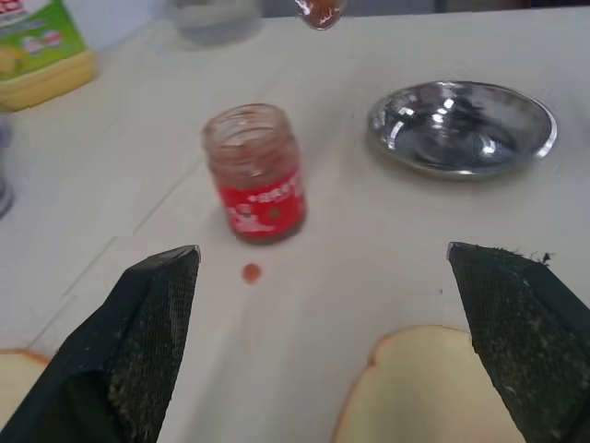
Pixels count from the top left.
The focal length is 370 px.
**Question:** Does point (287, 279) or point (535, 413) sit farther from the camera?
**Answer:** point (287, 279)

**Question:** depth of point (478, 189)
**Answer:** 26.6cm

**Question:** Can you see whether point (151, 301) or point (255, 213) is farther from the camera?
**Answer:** point (255, 213)

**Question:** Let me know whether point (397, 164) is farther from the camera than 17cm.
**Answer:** yep

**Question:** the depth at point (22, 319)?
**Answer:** 23.7cm

